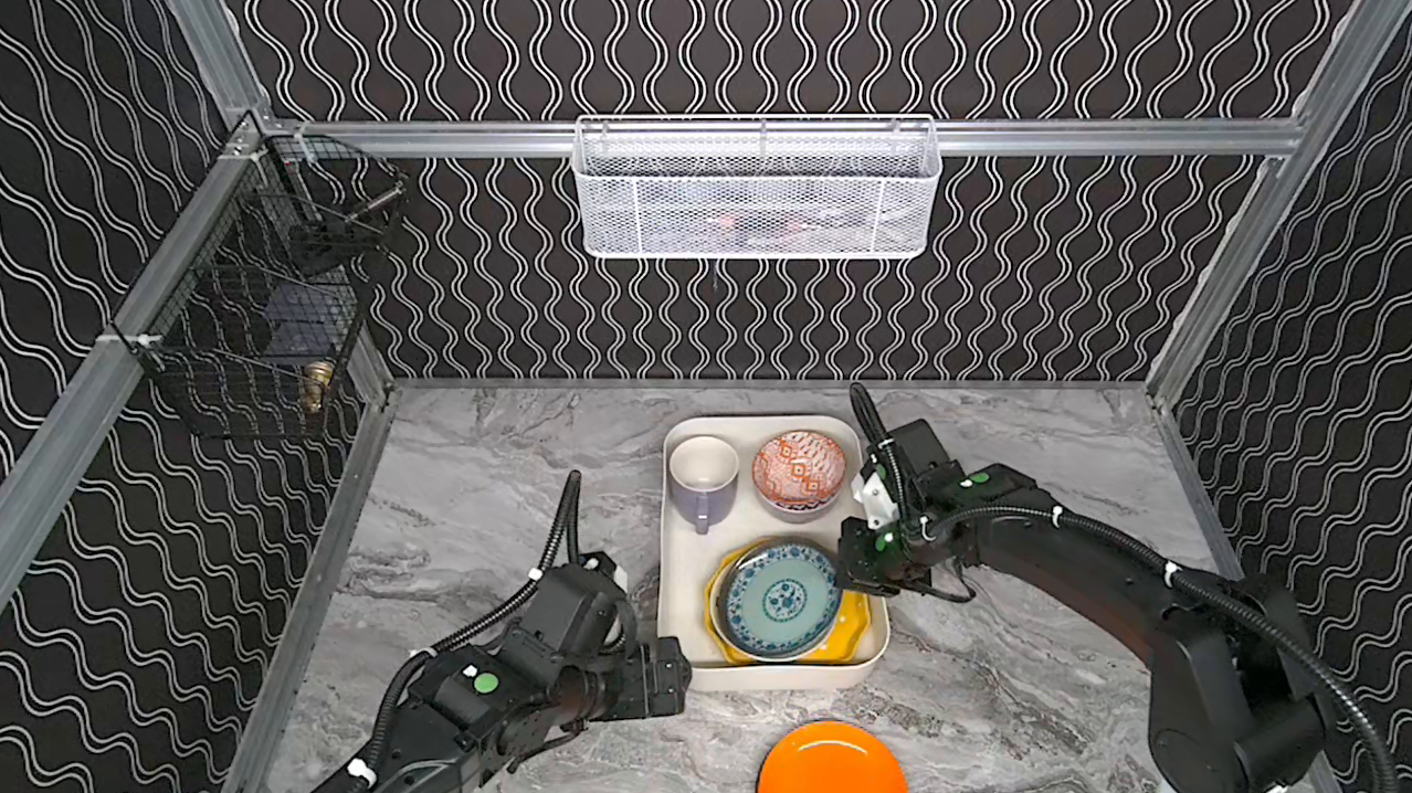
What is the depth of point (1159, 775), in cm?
53.6
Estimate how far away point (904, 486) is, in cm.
73.8
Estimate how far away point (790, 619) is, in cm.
92.7
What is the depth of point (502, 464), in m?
1.135
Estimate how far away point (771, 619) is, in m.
0.937
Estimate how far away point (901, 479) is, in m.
0.744
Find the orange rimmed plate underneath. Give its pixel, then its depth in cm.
(828, 779), 85.3 cm
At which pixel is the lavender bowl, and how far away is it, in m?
(789, 496), 1.061 m
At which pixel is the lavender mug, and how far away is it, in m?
(704, 474), 1.076 m
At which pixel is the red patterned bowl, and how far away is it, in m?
(801, 475), 1.073 m
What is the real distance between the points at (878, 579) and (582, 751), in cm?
36.9
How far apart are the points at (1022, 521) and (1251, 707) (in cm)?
18.9
